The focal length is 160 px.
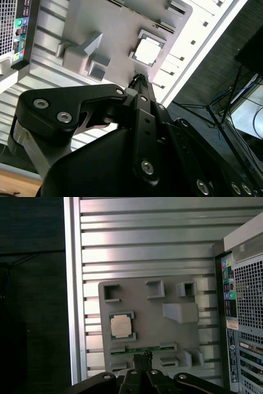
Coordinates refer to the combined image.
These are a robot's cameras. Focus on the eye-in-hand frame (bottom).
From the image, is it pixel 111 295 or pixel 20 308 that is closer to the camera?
pixel 111 295

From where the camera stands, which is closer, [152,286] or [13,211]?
[152,286]

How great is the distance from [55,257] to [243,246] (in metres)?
1.225

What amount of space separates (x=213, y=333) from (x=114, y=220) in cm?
35.2

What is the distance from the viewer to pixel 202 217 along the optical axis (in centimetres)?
38.5

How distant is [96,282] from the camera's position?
0.378m

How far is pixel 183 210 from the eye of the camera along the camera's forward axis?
0.385 meters

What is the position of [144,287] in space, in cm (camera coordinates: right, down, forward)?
(3.1, -2.2, 37.1)

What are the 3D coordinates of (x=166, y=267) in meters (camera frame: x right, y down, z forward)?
(0.084, -0.071, 0.381)

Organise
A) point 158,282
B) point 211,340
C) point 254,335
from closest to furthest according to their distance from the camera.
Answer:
point 254,335
point 158,282
point 211,340

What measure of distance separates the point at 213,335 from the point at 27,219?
147.7 cm

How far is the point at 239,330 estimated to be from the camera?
1.046 ft

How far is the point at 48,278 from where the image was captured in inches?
47.76

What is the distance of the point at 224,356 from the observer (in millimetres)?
361

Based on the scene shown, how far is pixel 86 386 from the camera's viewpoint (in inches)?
3.67

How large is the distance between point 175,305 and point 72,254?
26.2cm

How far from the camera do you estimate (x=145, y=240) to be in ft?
1.251
